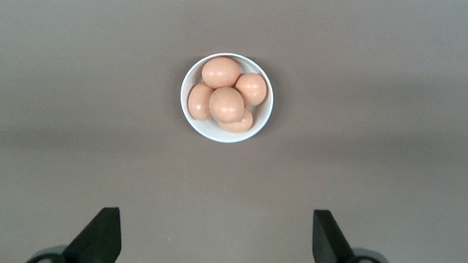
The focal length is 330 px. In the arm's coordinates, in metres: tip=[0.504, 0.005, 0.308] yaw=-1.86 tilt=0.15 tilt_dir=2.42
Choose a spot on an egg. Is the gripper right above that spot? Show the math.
Egg: at (226, 104)
Where the gripper would land: (243, 93)
Error right in the picture: about -0.018 m
Error up in the picture: about -0.009 m
Picture right, in the arm's axes = (cos(yaw), sin(yaw)) = (cos(-1.86), sin(-1.86)) = (-0.285, -0.958)
Picture up, in the arm's axes = (-sin(yaw), cos(yaw)) = (0.958, -0.285)
Move = error right * picture right + error up * picture up = -0.018 * (-0.285, -0.958) + (-0.009) * (0.958, -0.285) = (-0.003, 0.020) m
New position = tip + move = (0.504, 0.005) + (-0.003, 0.020) = (0.501, 0.025) m
Length of the move = sqrt((-0.003)^2 + 0.020^2) = 0.02022 m
Lined up (within 0.02 m)? 0.02022 >= 0.02, so no
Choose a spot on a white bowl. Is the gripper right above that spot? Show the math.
White bowl: at (209, 129)
Where the gripper would land: (243, 93)
Error right in the picture: about -0.045 m
Error up in the picture: about -0.051 m
Picture right, in the arm's axes = (cos(yaw), sin(yaw)) = (cos(-1.86), sin(-1.86)) = (-0.285, -0.958)
Picture up, in the arm's axes = (-sin(yaw), cos(yaw)) = (0.958, -0.285)
Move = error right * picture right + error up * picture up = -0.045 * (-0.285, -0.958) + (-0.051) * (0.958, -0.285) = (-0.036, 0.058) m
New position = tip + move = (0.504, 0.005) + (-0.036, 0.058) = (0.468, 0.063) m
Length of the move = sqrt((-0.036)^2 + 0.058^2) = 0.068 m
Lined up (within 0.02 m)? 0.068 >= 0.02, so no
